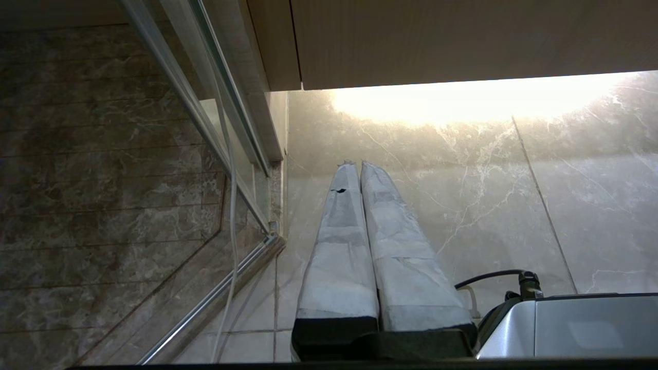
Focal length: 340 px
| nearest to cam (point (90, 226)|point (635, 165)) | Point (90, 226). |
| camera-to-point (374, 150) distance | 74.1 cm. |
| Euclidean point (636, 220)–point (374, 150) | 54.8 cm. |
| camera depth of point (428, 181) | 70.9 cm. |
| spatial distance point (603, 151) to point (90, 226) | 107.5 cm. |
